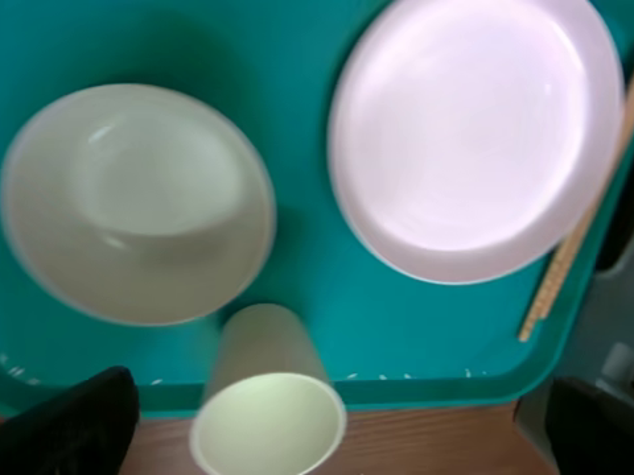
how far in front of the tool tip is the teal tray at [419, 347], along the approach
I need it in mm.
about 187 millimetres
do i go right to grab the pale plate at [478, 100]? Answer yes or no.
yes
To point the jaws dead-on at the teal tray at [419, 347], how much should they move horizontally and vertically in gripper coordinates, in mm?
right 58 millimetres; down 146 millimetres
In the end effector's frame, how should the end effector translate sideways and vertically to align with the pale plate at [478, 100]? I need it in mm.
right 83 millimetres; up 33 millimetres
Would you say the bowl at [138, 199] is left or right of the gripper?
left
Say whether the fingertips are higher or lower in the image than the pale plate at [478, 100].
lower
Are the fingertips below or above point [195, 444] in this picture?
above
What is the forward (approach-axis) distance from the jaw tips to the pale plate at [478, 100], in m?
about 0.203 metres
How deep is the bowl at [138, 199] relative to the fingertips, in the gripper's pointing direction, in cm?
about 15.6 centimetres
